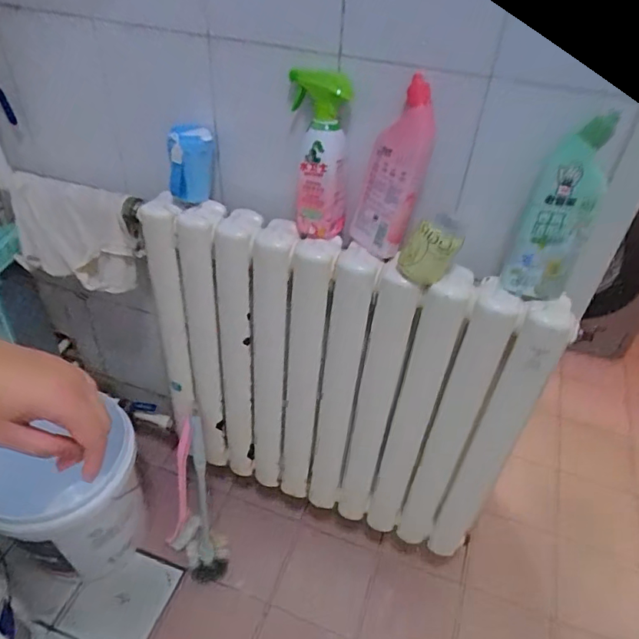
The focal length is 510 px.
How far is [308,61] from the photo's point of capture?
75.8 cm

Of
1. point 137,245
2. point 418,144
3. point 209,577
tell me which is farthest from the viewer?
point 209,577

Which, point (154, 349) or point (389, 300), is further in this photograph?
point (154, 349)

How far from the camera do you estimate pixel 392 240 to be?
76.9 centimetres

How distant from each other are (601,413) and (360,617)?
3.148 feet

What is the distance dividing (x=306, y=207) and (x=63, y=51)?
1.592 ft

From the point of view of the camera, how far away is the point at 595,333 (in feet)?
5.173

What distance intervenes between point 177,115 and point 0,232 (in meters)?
0.416

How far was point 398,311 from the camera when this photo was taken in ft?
2.539

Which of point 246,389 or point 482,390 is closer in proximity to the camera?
point 482,390

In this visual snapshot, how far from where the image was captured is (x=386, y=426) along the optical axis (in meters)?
0.944

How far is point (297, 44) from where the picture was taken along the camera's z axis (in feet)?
2.312

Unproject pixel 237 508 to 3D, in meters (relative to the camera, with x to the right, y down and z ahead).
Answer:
(-0.197, 0.454, 1.231)

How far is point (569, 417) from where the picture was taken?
5.064 feet

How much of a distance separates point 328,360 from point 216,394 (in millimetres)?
265

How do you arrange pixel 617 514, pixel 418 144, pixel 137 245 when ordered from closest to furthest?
pixel 418 144, pixel 137 245, pixel 617 514

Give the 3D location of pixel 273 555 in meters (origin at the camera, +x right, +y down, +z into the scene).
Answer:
(-0.104, 0.540, 1.168)

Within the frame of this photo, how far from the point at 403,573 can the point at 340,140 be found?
948mm

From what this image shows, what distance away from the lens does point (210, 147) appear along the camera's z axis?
2.623 ft

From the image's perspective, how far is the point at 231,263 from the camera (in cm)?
82.6

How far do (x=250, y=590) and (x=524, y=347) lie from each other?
80.7 cm

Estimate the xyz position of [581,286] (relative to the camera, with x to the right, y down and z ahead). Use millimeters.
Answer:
(358, -46, 697)

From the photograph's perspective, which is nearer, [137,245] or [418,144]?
[418,144]
